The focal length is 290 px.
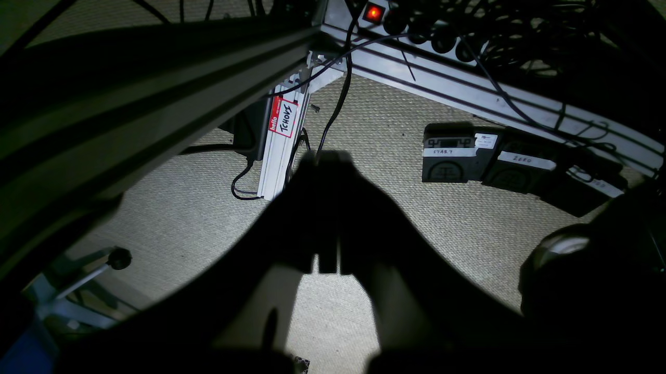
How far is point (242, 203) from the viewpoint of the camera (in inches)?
34.67

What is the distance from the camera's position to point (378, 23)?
1.457ft

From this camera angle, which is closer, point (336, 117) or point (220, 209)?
point (336, 117)

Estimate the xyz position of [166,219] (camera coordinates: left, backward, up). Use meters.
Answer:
(0.589, -1.002, -0.113)

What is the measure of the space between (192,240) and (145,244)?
0.240 m

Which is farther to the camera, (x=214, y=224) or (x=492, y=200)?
(x=214, y=224)

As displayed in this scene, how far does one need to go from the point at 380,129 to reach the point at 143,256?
3.608ft

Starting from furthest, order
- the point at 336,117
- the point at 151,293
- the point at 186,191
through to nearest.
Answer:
the point at 151,293
the point at 186,191
the point at 336,117

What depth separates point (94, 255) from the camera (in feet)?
4.055

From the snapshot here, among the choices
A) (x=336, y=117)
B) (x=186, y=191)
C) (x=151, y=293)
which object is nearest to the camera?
(x=336, y=117)

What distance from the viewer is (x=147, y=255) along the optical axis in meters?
1.148

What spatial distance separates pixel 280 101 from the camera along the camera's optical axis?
576mm

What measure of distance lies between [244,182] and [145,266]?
73.2 cm

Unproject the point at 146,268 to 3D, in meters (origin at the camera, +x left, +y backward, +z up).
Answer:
(0.793, -1.203, -0.346)

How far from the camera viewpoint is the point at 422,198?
72.2cm

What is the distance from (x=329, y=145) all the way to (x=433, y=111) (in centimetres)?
24.6

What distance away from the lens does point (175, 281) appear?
1.210m

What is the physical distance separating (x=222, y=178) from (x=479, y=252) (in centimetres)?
75.8

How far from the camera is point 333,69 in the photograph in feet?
1.685

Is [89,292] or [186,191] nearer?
[186,191]

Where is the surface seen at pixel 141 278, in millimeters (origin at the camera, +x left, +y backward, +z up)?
(847, -1254, -402)

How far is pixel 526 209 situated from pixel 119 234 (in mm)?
1383

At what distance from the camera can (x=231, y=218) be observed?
92.5 centimetres
